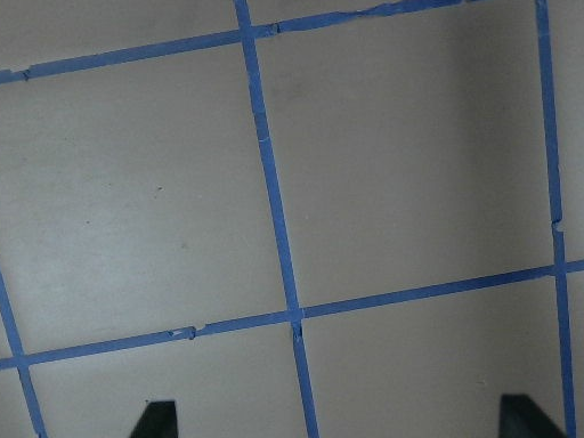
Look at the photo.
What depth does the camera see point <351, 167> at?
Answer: 44.9 centimetres, roughly.
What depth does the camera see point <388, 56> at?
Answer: 43.2 centimetres, roughly.
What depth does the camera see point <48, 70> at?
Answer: 42.8 centimetres, roughly.
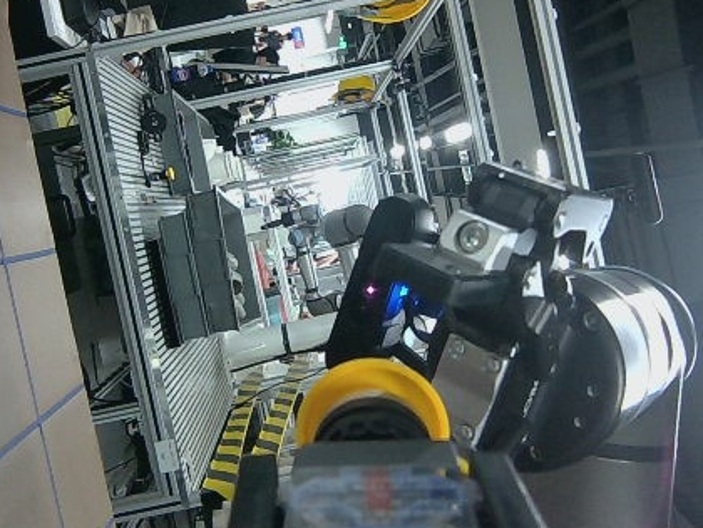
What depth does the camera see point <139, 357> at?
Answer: 192.2 centimetres, roughly.
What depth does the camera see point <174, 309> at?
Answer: 215.2 centimetres, roughly.
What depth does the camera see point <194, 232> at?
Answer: 219.2 centimetres, roughly.
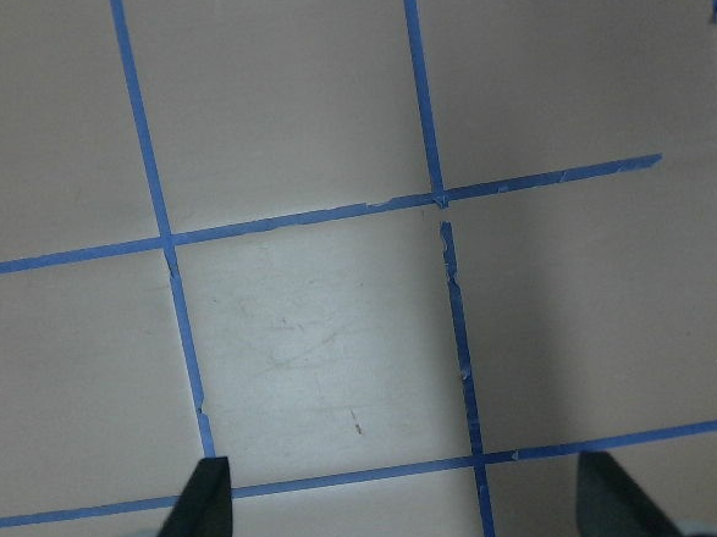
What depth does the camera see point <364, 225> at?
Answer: 48.9 centimetres, roughly.
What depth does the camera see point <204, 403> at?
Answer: 51.7 centimetres, roughly.
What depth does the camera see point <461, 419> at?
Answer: 51.1 centimetres, roughly.
